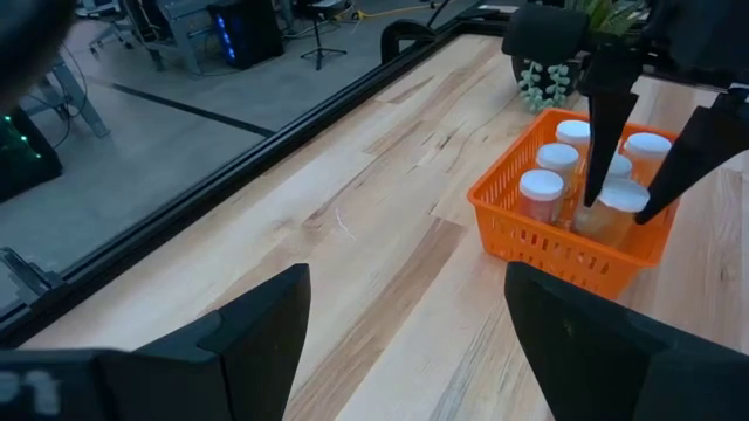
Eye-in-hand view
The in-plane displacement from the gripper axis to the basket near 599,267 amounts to 11.9cm to the right and 4.8cm down.
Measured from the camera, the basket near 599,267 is 21.9cm away.
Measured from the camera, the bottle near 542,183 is 24.5cm away.
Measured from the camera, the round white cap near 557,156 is 26.6cm away.
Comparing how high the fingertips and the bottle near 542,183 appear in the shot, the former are lower.
